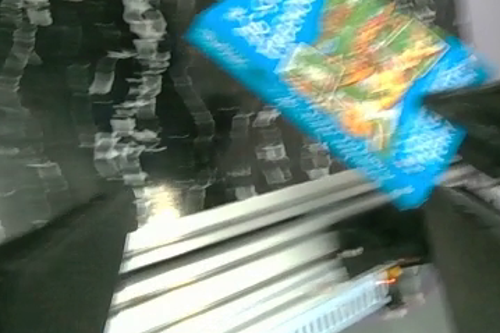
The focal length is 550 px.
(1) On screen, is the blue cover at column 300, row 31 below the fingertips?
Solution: no
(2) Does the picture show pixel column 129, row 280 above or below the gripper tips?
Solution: below
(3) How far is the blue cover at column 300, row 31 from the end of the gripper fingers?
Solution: 26.4 centimeters
